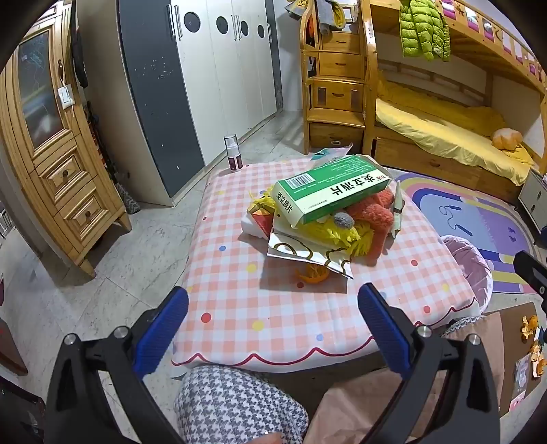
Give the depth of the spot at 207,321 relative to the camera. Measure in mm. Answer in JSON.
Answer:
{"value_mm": 248}
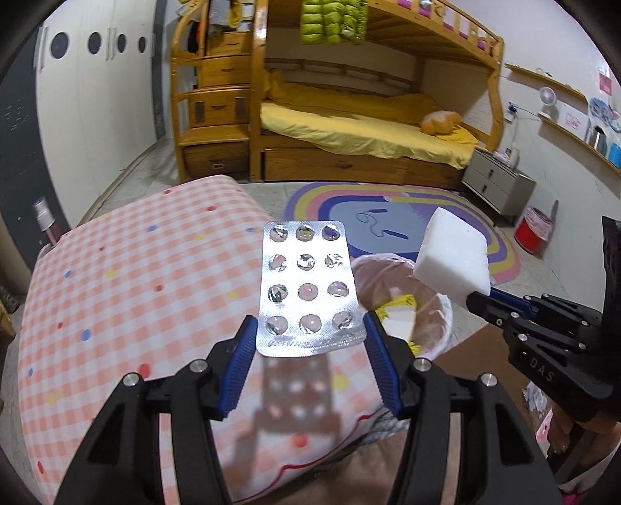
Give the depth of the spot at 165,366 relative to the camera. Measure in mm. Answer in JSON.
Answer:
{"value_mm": 167}
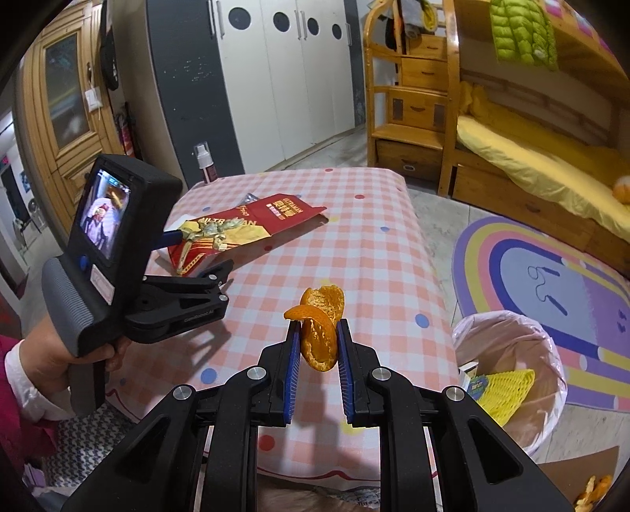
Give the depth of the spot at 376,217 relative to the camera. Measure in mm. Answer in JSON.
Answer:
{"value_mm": 308}
